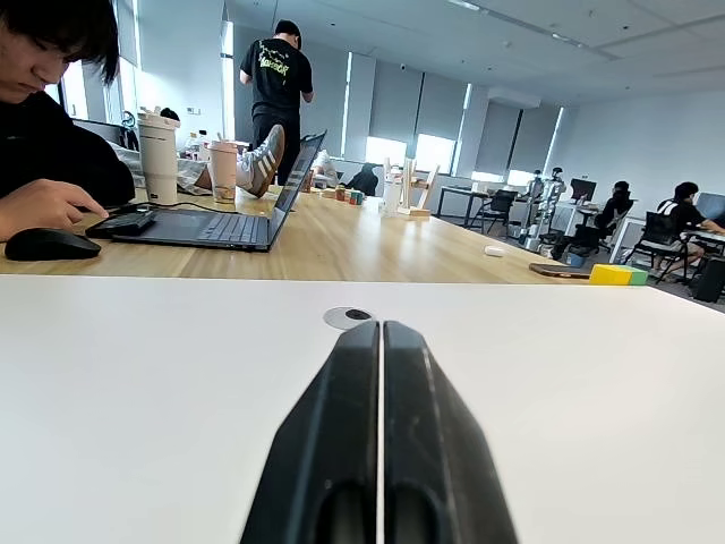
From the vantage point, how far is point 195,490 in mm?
165

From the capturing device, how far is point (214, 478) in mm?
172

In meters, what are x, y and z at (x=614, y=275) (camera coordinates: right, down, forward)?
(0.469, -0.037, 0.661)

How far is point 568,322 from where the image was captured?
42.4cm

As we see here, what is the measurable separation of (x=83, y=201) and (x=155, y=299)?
0.373m

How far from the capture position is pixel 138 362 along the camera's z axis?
247 mm

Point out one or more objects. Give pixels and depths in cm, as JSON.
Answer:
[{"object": "laptop", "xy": [214, 222], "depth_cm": 65.4}]

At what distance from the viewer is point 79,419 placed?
0.637ft

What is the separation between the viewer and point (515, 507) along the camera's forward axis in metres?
0.178

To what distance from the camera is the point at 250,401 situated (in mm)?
225

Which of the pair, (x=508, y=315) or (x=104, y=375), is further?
(x=508, y=315)

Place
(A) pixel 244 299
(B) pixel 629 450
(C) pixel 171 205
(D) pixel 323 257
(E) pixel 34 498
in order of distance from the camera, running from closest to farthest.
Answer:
(E) pixel 34 498
(B) pixel 629 450
(A) pixel 244 299
(D) pixel 323 257
(C) pixel 171 205

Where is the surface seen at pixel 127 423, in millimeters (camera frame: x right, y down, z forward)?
(-139, 73, 197)

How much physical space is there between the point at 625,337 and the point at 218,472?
44.7cm

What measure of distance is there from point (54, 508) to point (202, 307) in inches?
7.99

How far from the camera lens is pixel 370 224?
89.8 centimetres

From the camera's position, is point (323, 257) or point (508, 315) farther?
point (323, 257)

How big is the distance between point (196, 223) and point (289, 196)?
0.598ft
